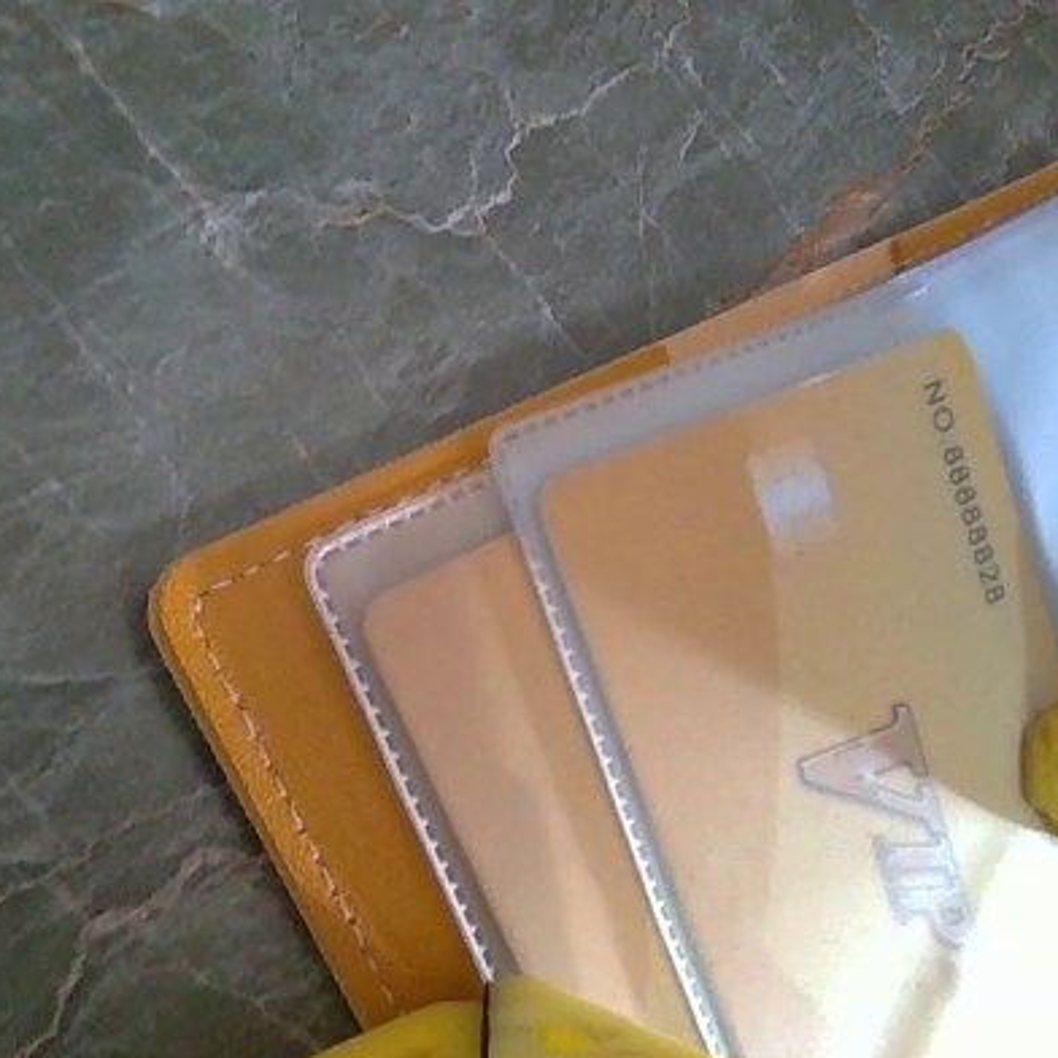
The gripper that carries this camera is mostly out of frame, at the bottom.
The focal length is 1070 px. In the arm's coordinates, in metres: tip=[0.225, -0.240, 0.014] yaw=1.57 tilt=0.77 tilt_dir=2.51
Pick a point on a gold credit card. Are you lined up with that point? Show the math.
Gold credit card: at (805, 600)
Going straight down, the gripper lands at: (473, 1031)
Offset right in the picture ≈ 0.036 m
Offset up in the picture ≈ 0.043 m
Picture right, in the arm's axes = (cos(yaw), sin(yaw)) = (cos(1.57), sin(1.57)) = (0.001, 1.000)
Picture up, in the arm's axes = (-sin(yaw), cos(yaw)) = (-1.000, 0.001)
Move = offset right × picture right + offset up × picture up = 0.036 × (0.001, 1.000) + 0.043 × (-1.000, 0.001) = (-0.043, 0.036) m
New position = tip + move = (0.225, -0.240) + (-0.043, 0.036) = (0.182, -0.204) m
Distance to move = √((-0.043)² + 0.036²) = 0.056 m
Lined up (within 0.02 m)? 0.056 ≥ 0.02, so no
